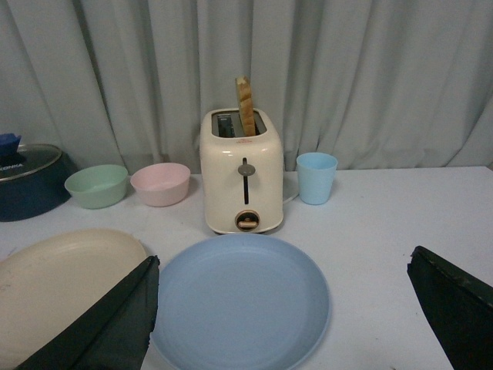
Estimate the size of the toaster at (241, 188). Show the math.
Physical span ≈ 19.6 cm
Edge pixels: (240, 121), (243, 231)
Apparent span = √((243 - 240)² + (231 - 121)²) = 110 px
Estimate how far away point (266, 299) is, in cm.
40.4
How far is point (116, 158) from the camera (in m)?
0.695
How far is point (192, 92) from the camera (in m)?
0.611
